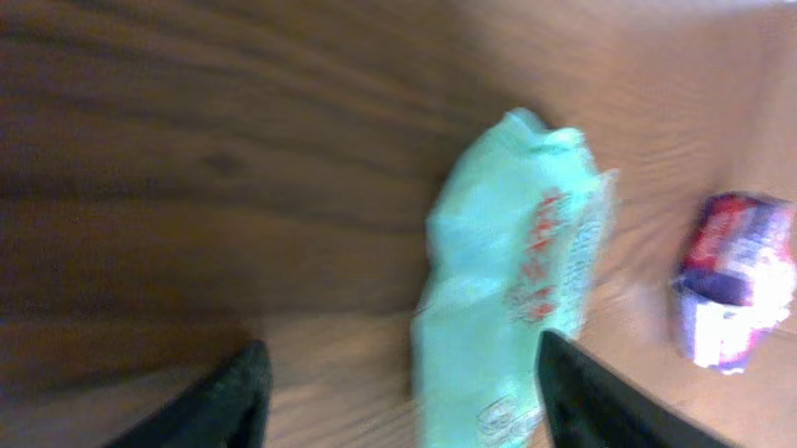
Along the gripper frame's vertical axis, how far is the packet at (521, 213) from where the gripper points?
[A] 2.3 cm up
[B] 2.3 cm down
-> [A] 2.3 cm up
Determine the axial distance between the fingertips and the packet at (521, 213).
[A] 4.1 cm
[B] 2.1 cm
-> [A] 4.1 cm
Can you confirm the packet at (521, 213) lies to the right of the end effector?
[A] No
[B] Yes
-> [B] Yes
